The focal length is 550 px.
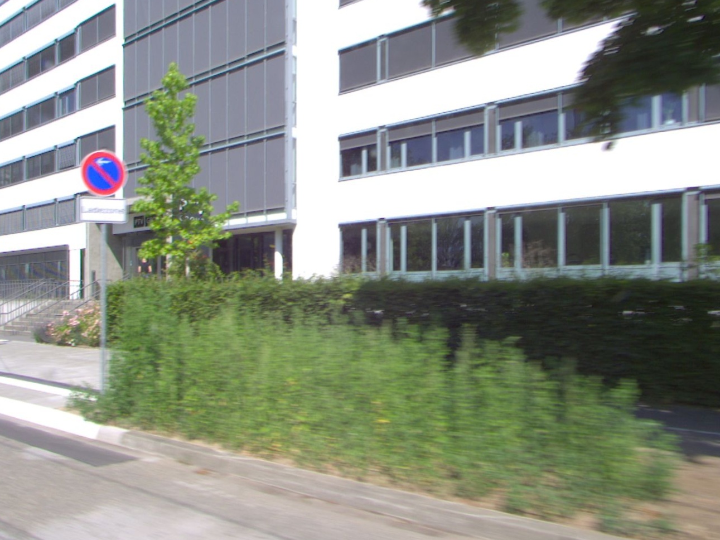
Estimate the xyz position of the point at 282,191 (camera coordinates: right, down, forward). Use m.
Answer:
(-3.12, -2.98, 21.74)

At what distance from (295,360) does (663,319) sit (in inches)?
200

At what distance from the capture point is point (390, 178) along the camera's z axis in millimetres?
19155

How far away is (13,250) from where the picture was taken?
34.9 meters

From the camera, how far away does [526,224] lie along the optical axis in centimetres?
1999

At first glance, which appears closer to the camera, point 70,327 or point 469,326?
point 469,326

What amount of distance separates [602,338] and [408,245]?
62.4ft

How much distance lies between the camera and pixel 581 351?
314 inches

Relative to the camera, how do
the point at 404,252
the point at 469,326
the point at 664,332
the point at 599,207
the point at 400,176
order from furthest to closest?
the point at 404,252, the point at 400,176, the point at 599,207, the point at 469,326, the point at 664,332

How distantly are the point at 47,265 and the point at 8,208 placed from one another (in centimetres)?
691

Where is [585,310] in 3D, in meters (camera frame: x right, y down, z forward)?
(3.20, 0.56, 8.05)

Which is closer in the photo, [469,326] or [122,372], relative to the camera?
[122,372]

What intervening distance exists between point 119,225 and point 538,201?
62.6ft

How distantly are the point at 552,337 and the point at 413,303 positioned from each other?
2.34 m

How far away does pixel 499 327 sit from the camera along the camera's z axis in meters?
8.72

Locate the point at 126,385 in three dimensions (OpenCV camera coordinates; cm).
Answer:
(-276, 130, 623)

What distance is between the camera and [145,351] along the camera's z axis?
6666mm

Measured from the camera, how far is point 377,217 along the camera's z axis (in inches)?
763

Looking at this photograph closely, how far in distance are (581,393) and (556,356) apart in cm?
61

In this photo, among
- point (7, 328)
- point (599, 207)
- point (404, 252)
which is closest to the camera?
point (599, 207)

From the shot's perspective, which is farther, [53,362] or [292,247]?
[292,247]

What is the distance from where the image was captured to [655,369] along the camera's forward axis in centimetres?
762

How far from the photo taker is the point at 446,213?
18.0 meters
